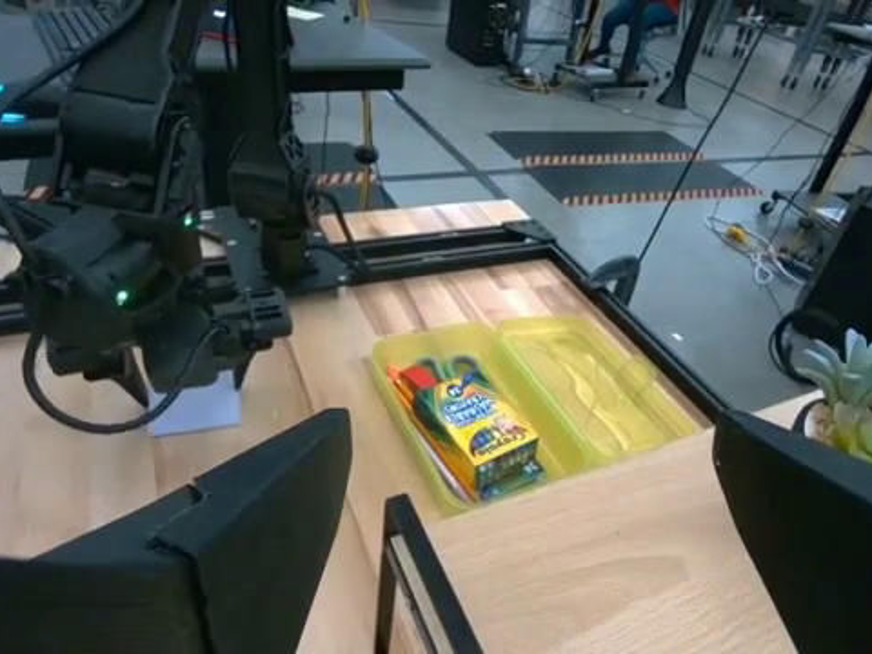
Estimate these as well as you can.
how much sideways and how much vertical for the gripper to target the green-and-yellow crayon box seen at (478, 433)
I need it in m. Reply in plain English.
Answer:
Relative to where the gripper currently aims, the green-and-yellow crayon box lies 0.016 m to the left and 0.212 m down.
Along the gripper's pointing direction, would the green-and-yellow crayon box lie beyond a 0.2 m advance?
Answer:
Yes.
